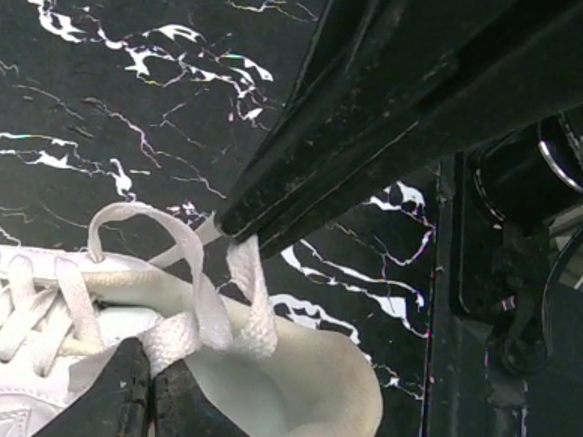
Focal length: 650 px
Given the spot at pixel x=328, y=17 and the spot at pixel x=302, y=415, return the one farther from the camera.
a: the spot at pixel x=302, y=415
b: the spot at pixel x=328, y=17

a

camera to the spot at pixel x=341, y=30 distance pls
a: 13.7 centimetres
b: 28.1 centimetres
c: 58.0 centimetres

a

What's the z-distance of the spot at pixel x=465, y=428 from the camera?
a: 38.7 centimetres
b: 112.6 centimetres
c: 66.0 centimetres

a

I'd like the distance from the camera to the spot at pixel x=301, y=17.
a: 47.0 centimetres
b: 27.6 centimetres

a

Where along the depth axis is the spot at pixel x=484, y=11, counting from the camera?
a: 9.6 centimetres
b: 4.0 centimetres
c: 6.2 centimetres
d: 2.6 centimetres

a

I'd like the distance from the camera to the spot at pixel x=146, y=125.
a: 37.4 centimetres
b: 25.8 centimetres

a

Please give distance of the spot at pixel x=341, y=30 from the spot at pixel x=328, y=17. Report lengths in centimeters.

0.5 centimetres

